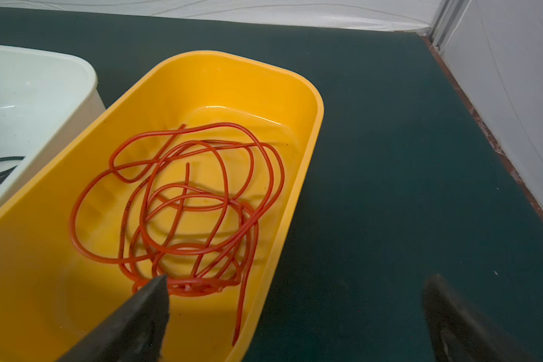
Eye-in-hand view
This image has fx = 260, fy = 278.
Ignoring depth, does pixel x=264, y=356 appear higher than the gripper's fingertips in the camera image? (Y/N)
N.
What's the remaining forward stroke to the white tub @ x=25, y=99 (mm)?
That'd be 199 millimeters.
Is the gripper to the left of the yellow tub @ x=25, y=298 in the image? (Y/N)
N
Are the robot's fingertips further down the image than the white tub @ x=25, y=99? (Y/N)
Y.
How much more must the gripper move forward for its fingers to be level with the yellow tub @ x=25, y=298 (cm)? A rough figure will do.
4 centimeters more.
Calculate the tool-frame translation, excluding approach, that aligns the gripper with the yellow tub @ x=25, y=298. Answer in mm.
The gripper should go 163 millimeters to the left and 61 millimeters down.
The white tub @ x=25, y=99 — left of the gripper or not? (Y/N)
Y
